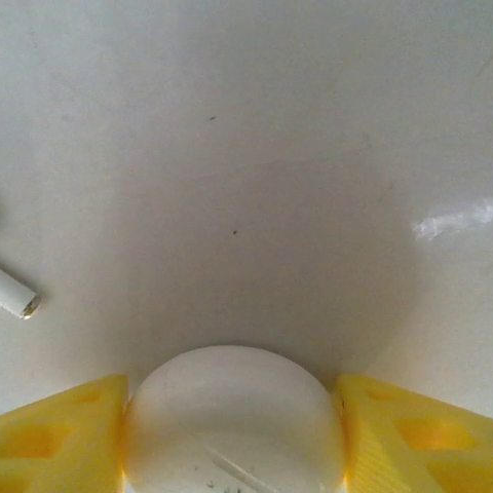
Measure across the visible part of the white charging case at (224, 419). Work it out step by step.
Actual size ≈ 4.3 cm
Endpoints: (128, 419), (338, 419)
Size in the image = 338 - 128 = 210 px
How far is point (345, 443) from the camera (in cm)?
8.1
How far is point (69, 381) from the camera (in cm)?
9.9
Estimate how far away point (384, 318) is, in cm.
8.4
